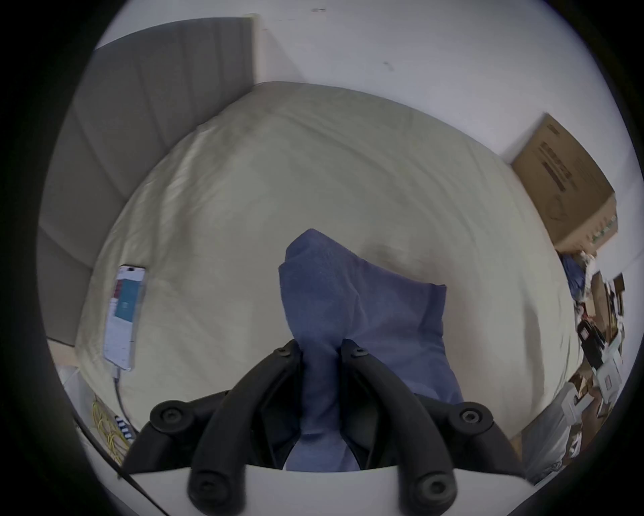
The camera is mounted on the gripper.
estimated depth of the point at (462, 356): 206 mm.
the point at (225, 364) depth (from camera): 175 mm.
depth reading for the point at (271, 303): 215 mm.
depth reading for the point at (263, 115): 420 mm.
